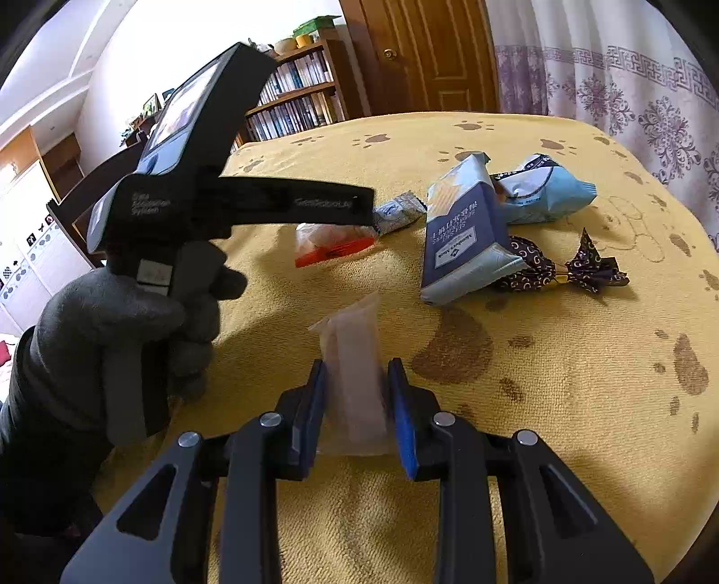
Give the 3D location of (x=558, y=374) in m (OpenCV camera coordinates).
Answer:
(0.097, 0.038, 0.104)

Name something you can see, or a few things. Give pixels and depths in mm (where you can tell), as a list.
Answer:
- clear wrapped snack bar (355, 359)
- blue cracker pack (463, 238): 139 mm

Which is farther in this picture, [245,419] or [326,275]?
[326,275]

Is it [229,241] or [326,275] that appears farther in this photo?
[229,241]

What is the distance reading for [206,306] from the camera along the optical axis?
128 millimetres

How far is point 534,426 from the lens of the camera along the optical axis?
93mm

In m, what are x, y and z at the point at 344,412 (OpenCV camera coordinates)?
(-0.005, 0.047, 0.105)

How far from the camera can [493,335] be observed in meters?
0.13

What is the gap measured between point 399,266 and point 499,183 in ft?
0.32

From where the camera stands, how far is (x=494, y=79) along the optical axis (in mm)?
1020

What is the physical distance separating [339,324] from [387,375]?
32 mm

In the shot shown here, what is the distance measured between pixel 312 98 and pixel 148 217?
5.508 feet

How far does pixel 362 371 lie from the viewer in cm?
11.3

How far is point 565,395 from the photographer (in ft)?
0.32

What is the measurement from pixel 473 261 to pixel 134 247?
5.80 inches

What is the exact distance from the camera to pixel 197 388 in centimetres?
12.8

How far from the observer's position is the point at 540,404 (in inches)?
3.87

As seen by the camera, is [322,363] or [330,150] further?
[330,150]
